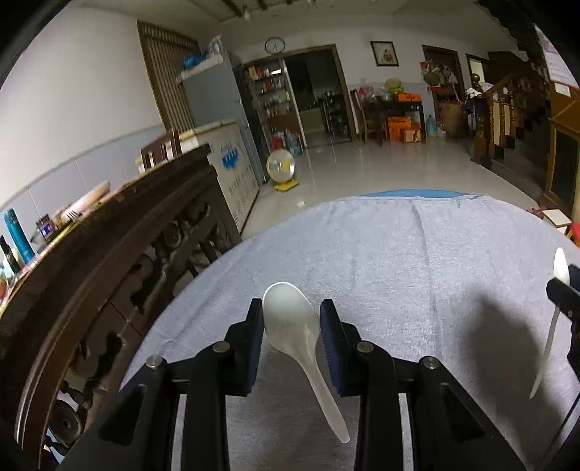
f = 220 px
### Along the viewing direction, how far away is the point at column 359, row 179? Reply in plain English.
It's about 7 ft away.

### Is it the point at column 226, row 353 or the point at column 276, row 130 that's closer to the camera? Reply in plain English.
I'd say the point at column 226, row 353.

### What's the extra depth of the point at column 161, row 150 beyond the point at column 331, row 295? Reply in plain English.
2 ft farther.

### Report the depth value at the point at column 324, row 144. Reply in plain English.
13 ft, roughly.

### what is distance of the point at column 324, row 79 to the camera
Reply in plain English.
Depth: 11 ft.

### Compute the norm of the vector from the point at column 324, row 79 to the point at column 359, row 179. Reply in plain English.
They're about 10 ft apart.

### Next, the distance between the point at column 161, row 150 and the point at column 331, row 295. Reply in plain English.
4 ft

